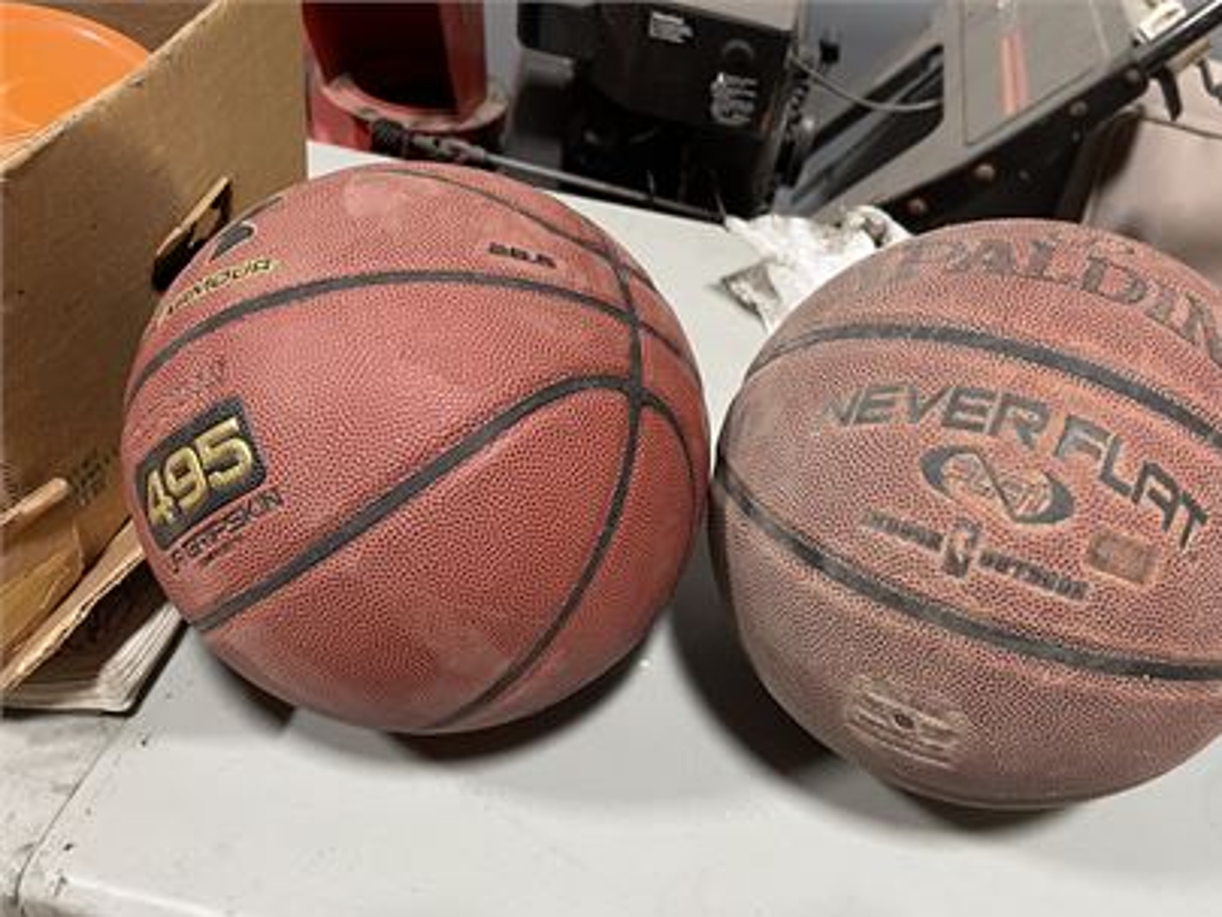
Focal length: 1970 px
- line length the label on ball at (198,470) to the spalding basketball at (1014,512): 12.1 in.
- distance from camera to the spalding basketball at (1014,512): 28.4 in.
